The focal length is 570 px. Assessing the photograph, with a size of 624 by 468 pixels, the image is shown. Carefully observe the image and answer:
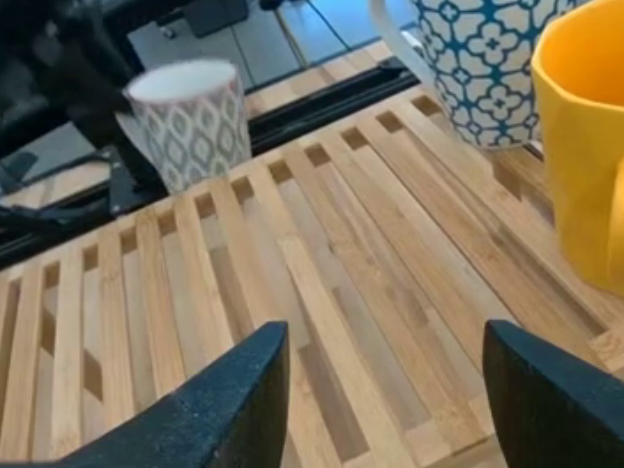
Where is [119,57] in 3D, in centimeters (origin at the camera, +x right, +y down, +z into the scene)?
(-15.3, -14.1, 46.5)

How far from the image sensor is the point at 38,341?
0.329m

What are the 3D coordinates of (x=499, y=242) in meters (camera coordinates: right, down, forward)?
(0.093, 0.004, 0.278)

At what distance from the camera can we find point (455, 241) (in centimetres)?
28.6

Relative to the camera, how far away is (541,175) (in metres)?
0.302

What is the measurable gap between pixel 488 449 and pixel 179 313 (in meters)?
0.174

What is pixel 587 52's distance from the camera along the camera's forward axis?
213mm

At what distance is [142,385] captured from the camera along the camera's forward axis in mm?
284

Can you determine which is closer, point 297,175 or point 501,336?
point 501,336

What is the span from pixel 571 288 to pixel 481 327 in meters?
0.043

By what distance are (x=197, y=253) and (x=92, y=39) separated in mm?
210

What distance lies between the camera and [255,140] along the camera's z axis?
746mm

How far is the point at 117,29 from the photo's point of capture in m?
0.945

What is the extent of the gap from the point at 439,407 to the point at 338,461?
0.149 feet

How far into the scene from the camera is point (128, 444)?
0.062 metres

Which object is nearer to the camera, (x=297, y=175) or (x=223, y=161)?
(x=297, y=175)

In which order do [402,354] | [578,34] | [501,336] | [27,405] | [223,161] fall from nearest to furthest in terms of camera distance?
[501,336], [578,34], [402,354], [27,405], [223,161]

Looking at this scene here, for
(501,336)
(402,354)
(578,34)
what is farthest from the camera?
(402,354)

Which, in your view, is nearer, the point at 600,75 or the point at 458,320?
the point at 600,75

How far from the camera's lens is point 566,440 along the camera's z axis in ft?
0.242

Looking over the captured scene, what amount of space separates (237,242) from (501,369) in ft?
0.843

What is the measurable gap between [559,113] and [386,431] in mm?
136

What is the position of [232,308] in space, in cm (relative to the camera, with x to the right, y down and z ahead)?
(-4.2, 3.9, 30.6)
